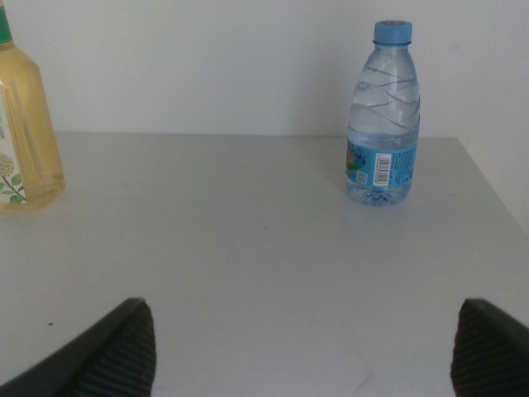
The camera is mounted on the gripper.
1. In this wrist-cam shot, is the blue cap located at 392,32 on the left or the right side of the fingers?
right
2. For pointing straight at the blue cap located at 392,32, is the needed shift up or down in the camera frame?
up
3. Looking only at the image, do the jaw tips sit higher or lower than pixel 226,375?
higher
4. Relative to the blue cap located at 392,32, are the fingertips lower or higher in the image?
lower
